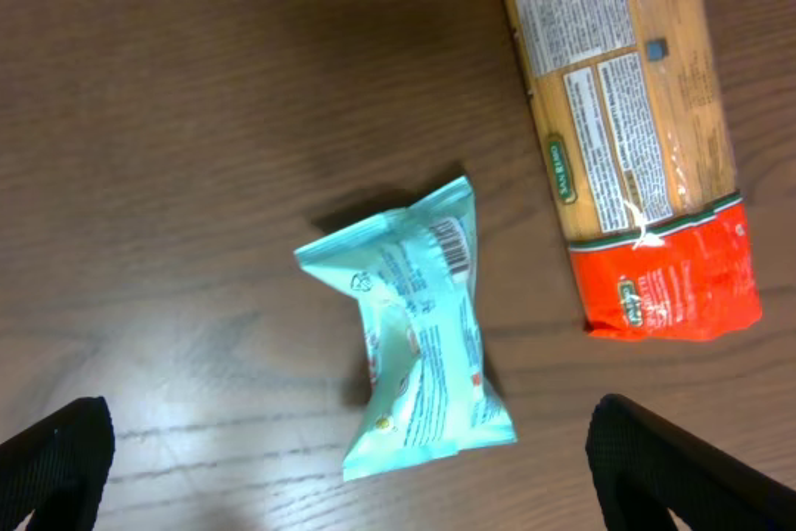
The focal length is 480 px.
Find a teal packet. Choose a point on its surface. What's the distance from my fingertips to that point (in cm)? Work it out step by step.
Where the fingertips would meet: pixel (352, 438), depth ≈ 9.5 cm
Teal packet: pixel (395, 260), depth ≈ 19.8 cm
Ahead = object depth - fingertip depth = 19.8 - 9.5 = 10.3 cm
Right of the fingertips ≈ 1.7 cm
Down from the fingertips ≈ -3.6 cm
Straight-line distance = sqrt(ahead^2 + right^2 + down^2) = sqrt(10.3^2 + 1.7^2 + (-3.6)^2) = 11.0 cm
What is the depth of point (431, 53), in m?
0.227
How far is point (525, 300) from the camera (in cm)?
24.9
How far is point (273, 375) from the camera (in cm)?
23.9
